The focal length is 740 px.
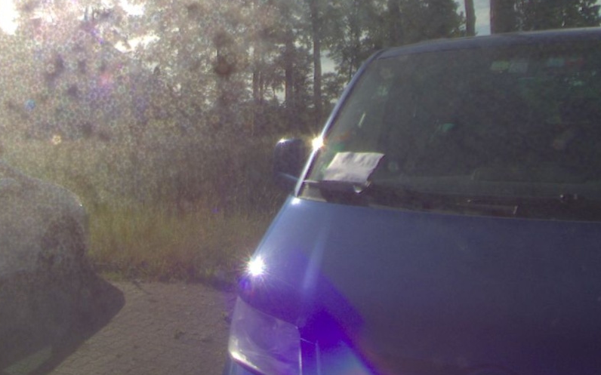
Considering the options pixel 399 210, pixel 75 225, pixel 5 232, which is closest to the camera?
pixel 399 210

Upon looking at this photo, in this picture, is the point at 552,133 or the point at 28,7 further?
the point at 28,7

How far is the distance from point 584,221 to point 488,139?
1608 mm

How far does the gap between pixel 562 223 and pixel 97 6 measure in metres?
59.0

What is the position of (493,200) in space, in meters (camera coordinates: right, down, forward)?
(0.59, 0.03, 2.50)

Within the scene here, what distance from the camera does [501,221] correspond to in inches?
94.1

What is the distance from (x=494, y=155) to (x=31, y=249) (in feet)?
14.5

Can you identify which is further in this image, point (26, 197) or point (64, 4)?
point (64, 4)

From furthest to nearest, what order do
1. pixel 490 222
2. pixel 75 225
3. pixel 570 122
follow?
pixel 75 225 > pixel 570 122 > pixel 490 222

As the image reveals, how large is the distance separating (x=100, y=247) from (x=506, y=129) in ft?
17.0

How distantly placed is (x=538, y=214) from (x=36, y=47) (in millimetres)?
63511

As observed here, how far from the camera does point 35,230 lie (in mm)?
6654

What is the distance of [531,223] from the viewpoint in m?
2.37

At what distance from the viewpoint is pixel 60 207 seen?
6.99 meters

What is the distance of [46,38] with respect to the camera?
60755 millimetres

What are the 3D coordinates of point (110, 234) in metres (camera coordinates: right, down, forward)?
(-2.15, 0.52, 8.19)

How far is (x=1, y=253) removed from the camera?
6251 millimetres

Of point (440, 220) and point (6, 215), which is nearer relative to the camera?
point (440, 220)

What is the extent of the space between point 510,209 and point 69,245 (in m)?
5.53

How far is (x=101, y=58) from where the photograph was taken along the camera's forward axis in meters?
58.9

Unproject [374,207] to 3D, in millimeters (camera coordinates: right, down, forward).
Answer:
(251, 64, 2759)

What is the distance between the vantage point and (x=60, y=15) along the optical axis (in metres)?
61.4

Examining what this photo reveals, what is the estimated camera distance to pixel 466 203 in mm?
2568
